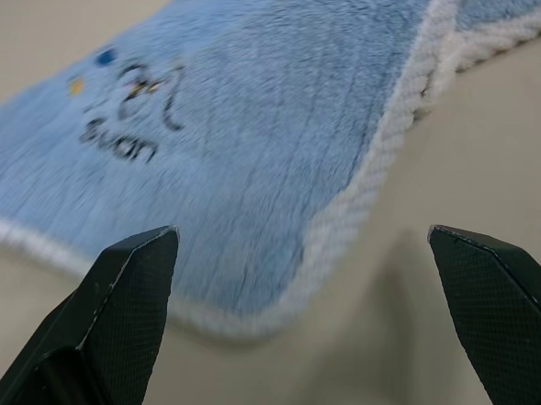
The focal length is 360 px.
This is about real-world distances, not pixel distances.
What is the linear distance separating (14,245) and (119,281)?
118 mm

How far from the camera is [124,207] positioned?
0.457ft

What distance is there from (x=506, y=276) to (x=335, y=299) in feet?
0.162

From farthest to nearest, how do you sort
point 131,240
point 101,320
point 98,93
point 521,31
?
point 98,93 > point 521,31 > point 131,240 > point 101,320

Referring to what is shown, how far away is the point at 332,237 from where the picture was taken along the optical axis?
113 mm

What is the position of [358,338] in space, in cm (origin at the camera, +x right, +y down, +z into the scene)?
(2.5, 3.9, 10.3)

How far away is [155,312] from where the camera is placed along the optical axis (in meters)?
0.083

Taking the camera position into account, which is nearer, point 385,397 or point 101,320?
point 101,320

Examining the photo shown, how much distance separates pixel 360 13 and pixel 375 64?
2.2cm

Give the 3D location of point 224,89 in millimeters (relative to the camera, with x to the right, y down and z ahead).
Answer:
(-18, -44, 142)

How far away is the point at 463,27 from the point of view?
0.121 metres

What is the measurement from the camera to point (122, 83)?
16.5cm

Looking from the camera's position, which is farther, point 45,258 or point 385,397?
point 45,258

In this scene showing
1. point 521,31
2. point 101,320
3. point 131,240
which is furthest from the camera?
point 521,31

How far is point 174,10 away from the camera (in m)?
0.174

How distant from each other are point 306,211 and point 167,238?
45 mm

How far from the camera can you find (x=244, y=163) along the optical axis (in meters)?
0.131

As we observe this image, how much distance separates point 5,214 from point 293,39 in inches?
5.44

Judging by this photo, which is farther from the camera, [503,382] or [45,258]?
[45,258]

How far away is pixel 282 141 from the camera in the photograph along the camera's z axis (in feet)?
0.421

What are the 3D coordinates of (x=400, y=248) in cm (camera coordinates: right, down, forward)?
(3.9, 1.4, 10.9)

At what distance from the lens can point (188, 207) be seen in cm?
13.2

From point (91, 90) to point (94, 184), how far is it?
52mm
